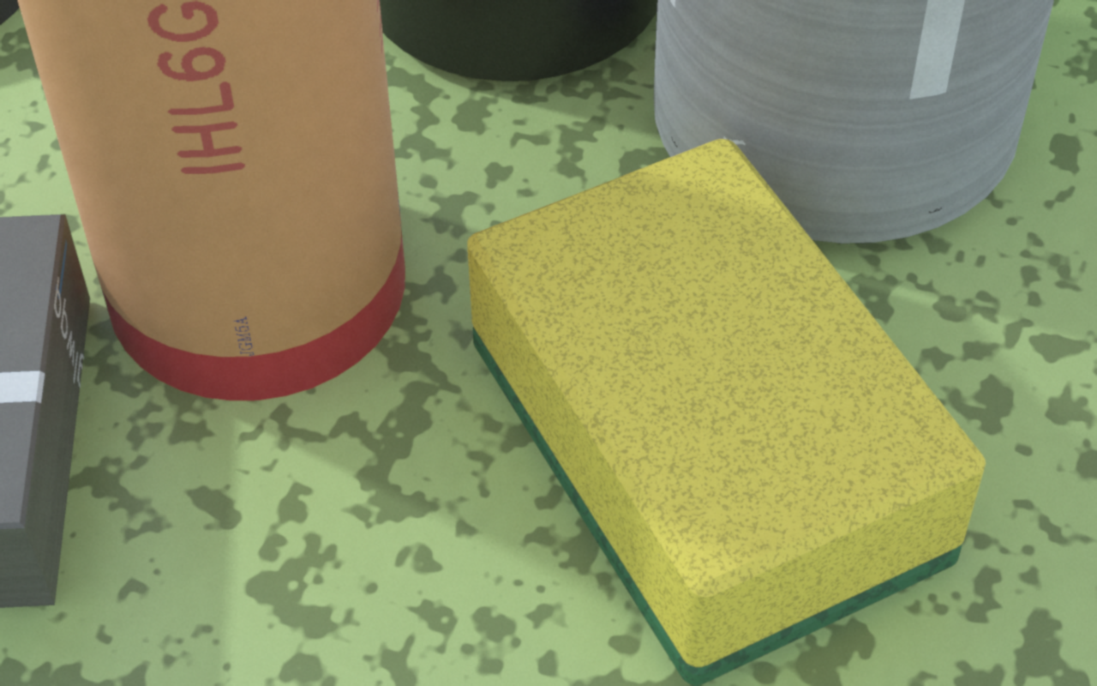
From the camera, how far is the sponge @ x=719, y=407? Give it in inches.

~14.5 in.

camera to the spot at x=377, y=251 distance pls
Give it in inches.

~15.8 in.

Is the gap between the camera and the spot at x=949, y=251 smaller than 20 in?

Yep.

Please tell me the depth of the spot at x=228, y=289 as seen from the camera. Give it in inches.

~15.1 in.

